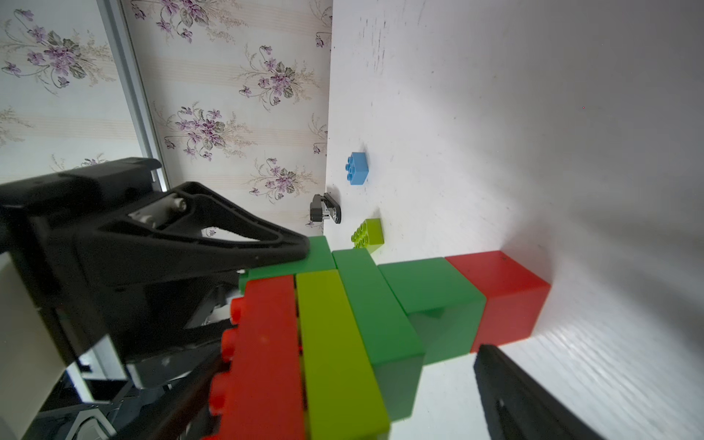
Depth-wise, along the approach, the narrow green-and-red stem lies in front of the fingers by two centimetres.
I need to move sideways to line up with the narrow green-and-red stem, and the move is six centimetres to the right.
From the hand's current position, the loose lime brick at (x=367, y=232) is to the right.
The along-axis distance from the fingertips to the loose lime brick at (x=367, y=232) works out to twenty centimetres.
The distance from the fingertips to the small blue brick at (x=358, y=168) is twenty-six centimetres.
